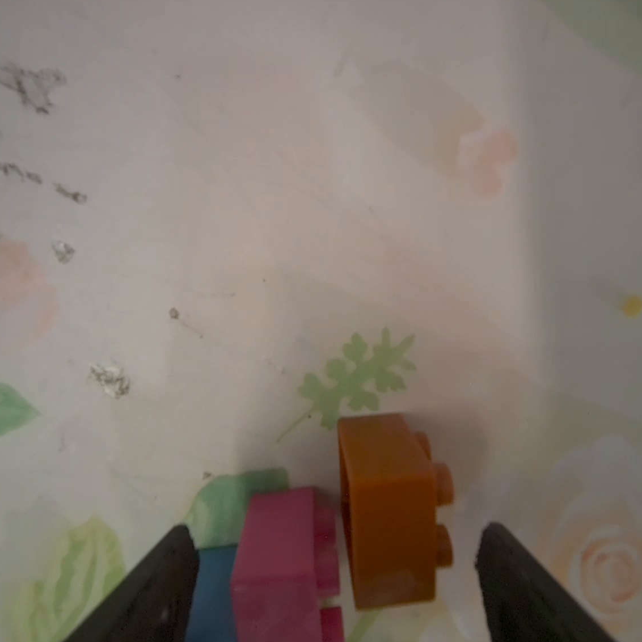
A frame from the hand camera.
Prompt: What 3D move, in the hand's own frame, puts the fingertips on the orange brick located at column 397, row 488 in centimeters?
Response: right: 1.3 / up: 1.7 / back: 0.0

Prompt: What 3D move, in the hand's own frame, puts the fingertips on the pink brick located at column 287, row 562 in centimeters?
Response: left: 1.2 / down: 0.3 / back: 0.4

